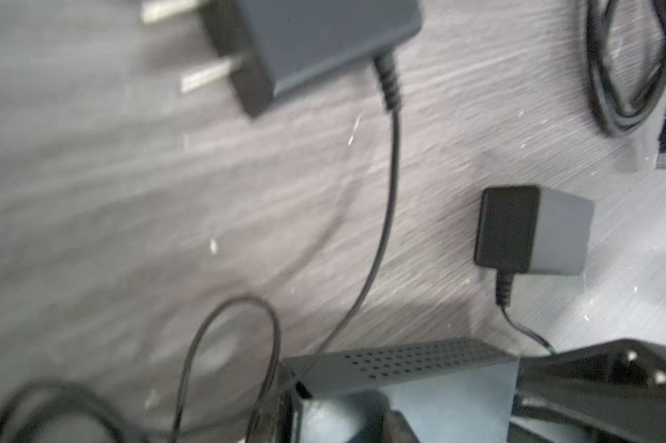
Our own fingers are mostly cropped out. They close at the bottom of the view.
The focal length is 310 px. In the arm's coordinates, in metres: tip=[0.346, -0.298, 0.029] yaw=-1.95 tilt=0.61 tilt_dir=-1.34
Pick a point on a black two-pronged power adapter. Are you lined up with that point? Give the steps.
Black two-pronged power adapter: at (323, 40)
Spot straight below the gripper: (328, 434)
Error right in the picture ≈ -0.005 m
Error up in the picture ≈ 0.100 m
Picture right, in the arm's axes = (cos(yaw), sin(yaw)) = (cos(-1.95), sin(-1.95)) = (-0.370, -0.929)
Picture up, in the arm's axes = (-sin(yaw), cos(yaw)) = (0.929, -0.370)
Move = error right × picture right + error up × picture up = -0.005 × (-0.370, -0.929) + 0.100 × (0.929, -0.370) = (0.095, -0.032) m
Goal = tip + move = (0.346, -0.298) + (0.095, -0.032) = (0.441, -0.330) m
Distance to move = √(0.095² + (-0.032)²) = 0.100 m
Lined up (within 0.02 m)? 0.100 ≥ 0.02, so no
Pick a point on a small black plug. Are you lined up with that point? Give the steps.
Small black plug: at (508, 230)
Spot straight below the gripper: (328, 434)
Error right in the picture ≈ 0.094 m
Error up in the picture ≈ 0.056 m
Picture right, in the arm's axes = (cos(yaw), sin(yaw)) = (cos(-1.95), sin(-1.95)) = (-0.370, -0.929)
Picture up, in the arm's axes = (-sin(yaw), cos(yaw)) = (0.929, -0.370)
Move = error right × picture right + error up × picture up = 0.094 × (-0.370, -0.929) + 0.056 × (0.929, -0.370) = (0.017, -0.108) m
Goal = tip + move = (0.346, -0.298) + (0.017, -0.108) = (0.363, -0.406) m
Distance to move = √(0.017² + (-0.108)²) = 0.109 m
Lined up (within 0.02 m)? 0.109 ≥ 0.02, so no
